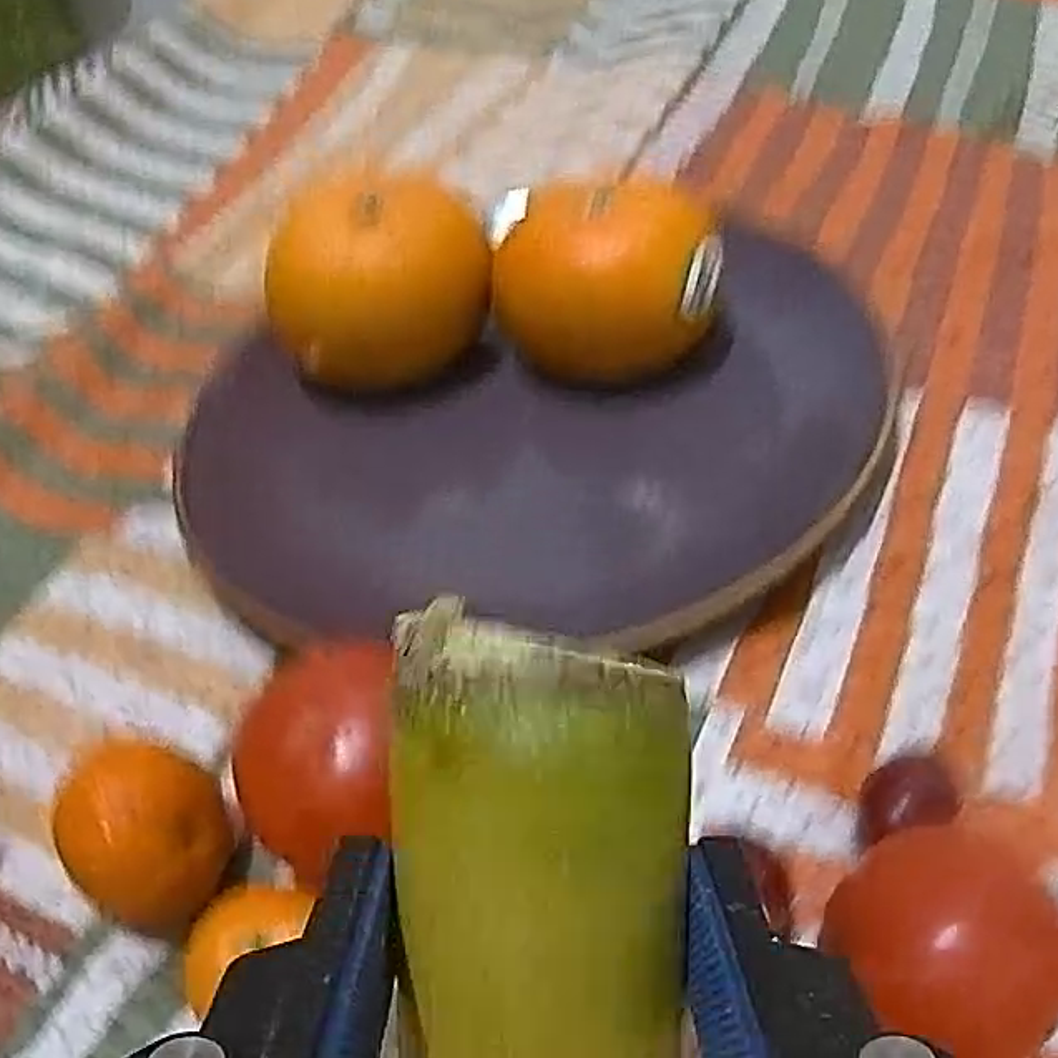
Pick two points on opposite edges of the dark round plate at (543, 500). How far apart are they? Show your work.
Physical span ~ 17.9 cm
Edges: (189, 554), (890, 386)
Span in the image = sqrt((890 - 189)**2 + (554 - 386)**2) = 721 px
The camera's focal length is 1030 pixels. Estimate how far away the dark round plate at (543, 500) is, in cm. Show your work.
Distance = focal length * physical span / span in the image = 1030 * 17.9 / 721 = 25.6 cm
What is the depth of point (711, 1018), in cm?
9.3
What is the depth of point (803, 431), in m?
0.244
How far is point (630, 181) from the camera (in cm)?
26.3
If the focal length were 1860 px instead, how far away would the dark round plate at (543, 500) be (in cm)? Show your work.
Distance = focal length * physical span / span in the image = 1860 * 17.9 / 721 = 46.2 cm
